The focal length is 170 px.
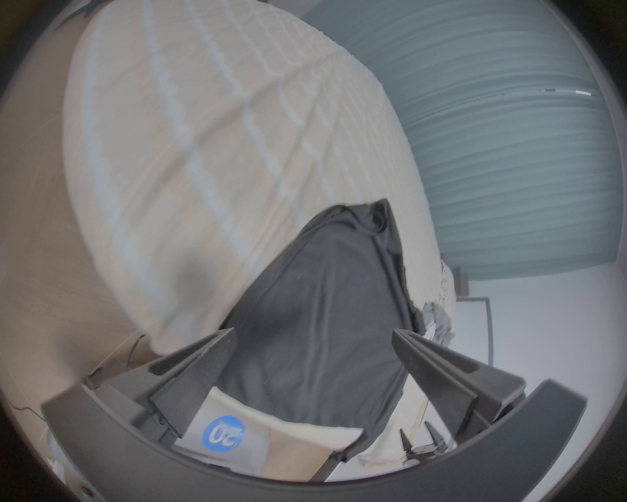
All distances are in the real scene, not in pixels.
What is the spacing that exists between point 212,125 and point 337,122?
24.7 centimetres

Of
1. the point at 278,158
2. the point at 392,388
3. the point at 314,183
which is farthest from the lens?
the point at 392,388

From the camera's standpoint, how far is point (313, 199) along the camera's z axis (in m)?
0.206

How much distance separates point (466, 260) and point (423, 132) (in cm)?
133.4

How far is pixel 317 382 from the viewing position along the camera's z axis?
0.174 meters

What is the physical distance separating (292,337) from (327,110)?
1.179 ft

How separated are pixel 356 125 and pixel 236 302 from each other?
1.403 ft

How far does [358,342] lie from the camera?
0.783 feet

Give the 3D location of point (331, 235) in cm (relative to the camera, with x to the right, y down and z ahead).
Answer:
(2.3, -1.9, 21.6)

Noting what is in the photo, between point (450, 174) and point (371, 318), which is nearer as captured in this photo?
point (371, 318)

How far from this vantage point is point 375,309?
287 mm

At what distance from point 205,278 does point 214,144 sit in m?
0.116

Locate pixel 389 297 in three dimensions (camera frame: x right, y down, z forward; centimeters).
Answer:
(16.3, 10.1, 33.6)

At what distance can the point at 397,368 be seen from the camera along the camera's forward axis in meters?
0.365

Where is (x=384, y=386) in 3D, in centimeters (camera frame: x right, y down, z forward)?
(16.6, 31.6, 30.8)

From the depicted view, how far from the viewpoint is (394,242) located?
0.337 metres

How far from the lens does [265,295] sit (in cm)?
14.4

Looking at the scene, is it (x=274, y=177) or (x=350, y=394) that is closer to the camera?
(x=274, y=177)

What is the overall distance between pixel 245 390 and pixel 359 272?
0.211 meters

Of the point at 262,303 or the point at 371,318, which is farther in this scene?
the point at 371,318

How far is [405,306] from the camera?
1.330 feet

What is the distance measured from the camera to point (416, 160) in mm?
1222

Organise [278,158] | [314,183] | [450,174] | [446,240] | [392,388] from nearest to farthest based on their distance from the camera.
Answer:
[278,158] < [314,183] < [392,388] < [450,174] < [446,240]
